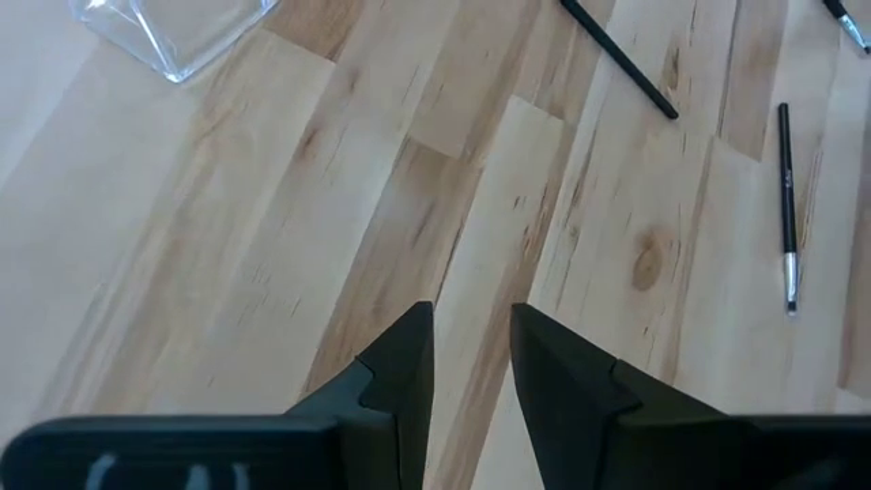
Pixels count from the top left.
To grasp the silver ferrule located at (848,22), the jaws have to slide right.
The z-distance from the camera to the silver ferrule located at (848,22) is 33cm.
